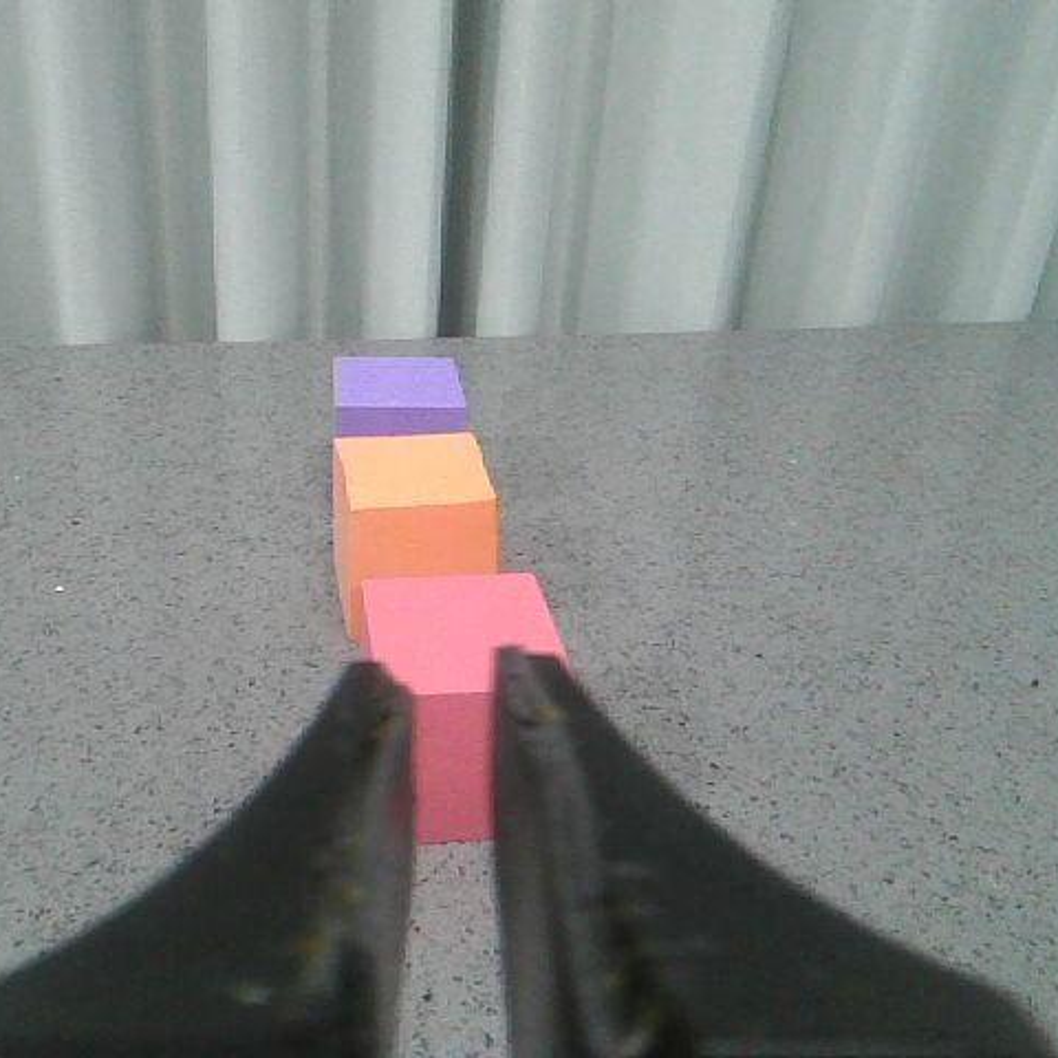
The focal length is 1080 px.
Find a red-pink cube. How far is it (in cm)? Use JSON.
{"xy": [435, 629], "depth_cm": 34.0}
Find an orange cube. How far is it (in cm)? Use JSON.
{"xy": [415, 497], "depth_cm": 41.2}
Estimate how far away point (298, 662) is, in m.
0.42
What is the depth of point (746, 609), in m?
0.47
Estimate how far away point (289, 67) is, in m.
0.65
